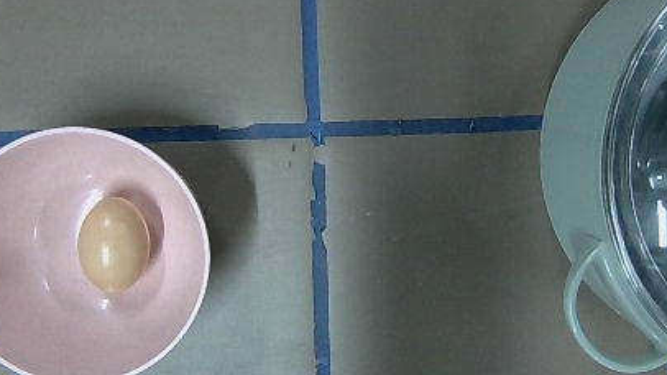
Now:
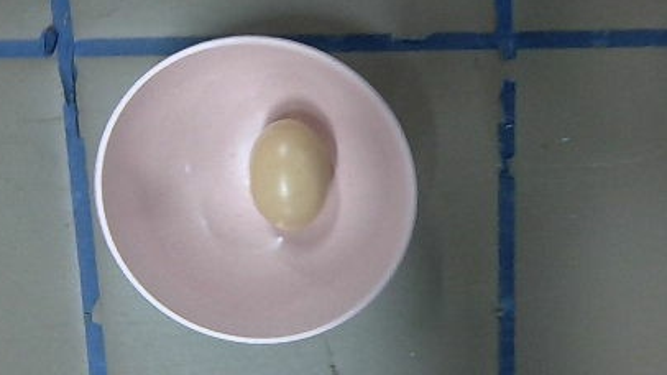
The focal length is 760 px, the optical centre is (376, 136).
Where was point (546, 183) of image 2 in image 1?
[354, 252]
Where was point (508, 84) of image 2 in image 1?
[318, 166]
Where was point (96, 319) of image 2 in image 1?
out of view
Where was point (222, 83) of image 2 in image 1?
[70, 166]
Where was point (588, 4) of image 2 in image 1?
[382, 100]
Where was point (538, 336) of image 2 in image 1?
out of view
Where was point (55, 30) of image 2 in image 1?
out of view
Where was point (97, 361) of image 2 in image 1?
out of view
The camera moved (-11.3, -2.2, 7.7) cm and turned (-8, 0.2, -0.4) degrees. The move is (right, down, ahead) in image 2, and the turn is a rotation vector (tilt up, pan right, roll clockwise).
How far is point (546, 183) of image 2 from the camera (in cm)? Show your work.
Match in image 1: (354, 252)
Lens distortion: small
Without the rotation = (354, 252) rotated by (8, -0.2, 0.4) degrees = (351, 145)
Parallax in x = 351 − 546 = -195 px
Pixels from centre = 351 − 376 = -25 px
Depth = (focal length × move right − pixels from centre × move ahead) / parallax = (760 × (-11.3) − (-25) × 7.7) / (-195) = (-8588 − (-192.5)) / (-195) = -8395.5 / (-195) = 43.1 cm
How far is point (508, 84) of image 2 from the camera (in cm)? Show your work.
Match in image 1: (318, 166)
Lens distortion: small
Without the rotation = (318, 166) rotated by (8, -0.2, 0.4) degrees = (315, 59)
Parallax in x = 315 − 508 = -193 px
Pixels from centre = 315 − 376 = -61 px
Depth = (focal length × move right − pixels from centre × move ahead) / parallax = (760 × (-11.3) − (-61) × 7.7) / (-193) = (-8588 − (-469.7)) / (-193) = -8118.3 / (-193) = 42.1 cm
